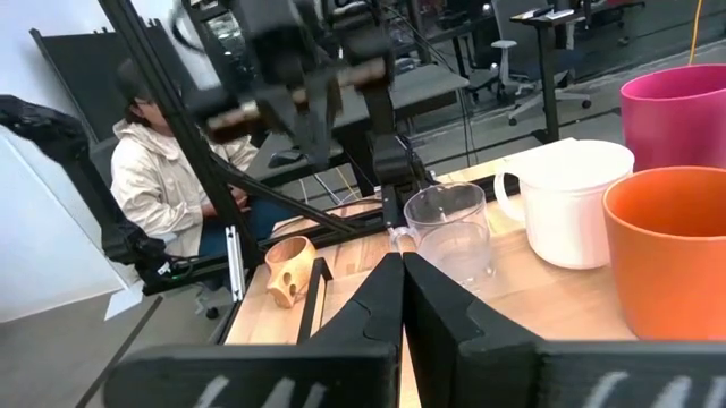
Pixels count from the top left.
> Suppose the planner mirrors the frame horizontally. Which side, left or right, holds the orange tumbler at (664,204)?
left
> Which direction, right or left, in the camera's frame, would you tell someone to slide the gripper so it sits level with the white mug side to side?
right
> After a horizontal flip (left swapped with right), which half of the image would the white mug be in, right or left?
left
